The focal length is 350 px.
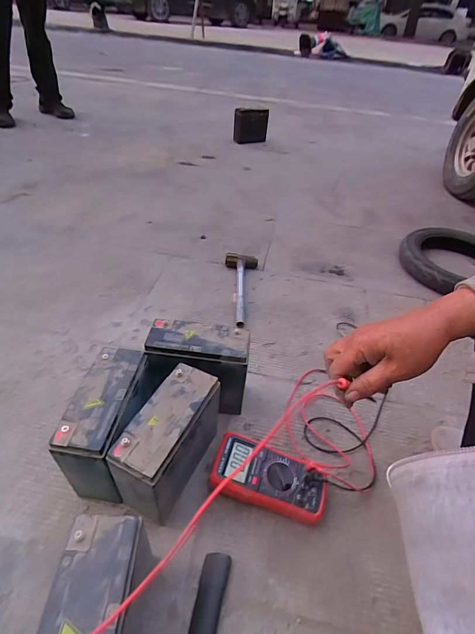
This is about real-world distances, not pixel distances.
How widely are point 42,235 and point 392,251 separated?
118.4 cm

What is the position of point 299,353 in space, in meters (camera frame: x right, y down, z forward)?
(0.146, 0.085, 0.819)

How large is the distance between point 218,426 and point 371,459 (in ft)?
0.94

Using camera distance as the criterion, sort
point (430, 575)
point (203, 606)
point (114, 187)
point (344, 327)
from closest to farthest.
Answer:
point (430, 575)
point (203, 606)
point (344, 327)
point (114, 187)

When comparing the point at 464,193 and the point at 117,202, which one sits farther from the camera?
the point at 464,193

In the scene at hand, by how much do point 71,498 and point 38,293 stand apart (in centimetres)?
55.9

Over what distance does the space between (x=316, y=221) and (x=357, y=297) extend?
49.2cm

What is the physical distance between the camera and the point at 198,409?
1.639ft

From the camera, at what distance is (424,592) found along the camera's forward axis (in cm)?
20.5

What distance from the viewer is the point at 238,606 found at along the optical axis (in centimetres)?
46.9

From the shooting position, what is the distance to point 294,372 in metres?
0.77

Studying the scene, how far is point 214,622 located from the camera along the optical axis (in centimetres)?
45.1

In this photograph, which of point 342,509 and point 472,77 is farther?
point 472,77

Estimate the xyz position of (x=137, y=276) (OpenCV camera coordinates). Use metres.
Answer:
(-0.287, -0.116, 0.999)

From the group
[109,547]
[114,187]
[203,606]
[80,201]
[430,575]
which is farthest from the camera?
[114,187]

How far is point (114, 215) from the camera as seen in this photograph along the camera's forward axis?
1.30 m

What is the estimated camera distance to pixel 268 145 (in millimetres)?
2226

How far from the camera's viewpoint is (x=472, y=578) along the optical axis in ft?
0.58

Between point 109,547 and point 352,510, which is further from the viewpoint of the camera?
point 352,510

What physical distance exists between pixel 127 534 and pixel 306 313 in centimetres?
67.7

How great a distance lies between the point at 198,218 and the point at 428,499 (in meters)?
1.17

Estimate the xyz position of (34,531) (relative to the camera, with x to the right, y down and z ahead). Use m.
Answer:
(-0.301, 0.317, 0.516)

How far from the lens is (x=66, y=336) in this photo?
0.80m
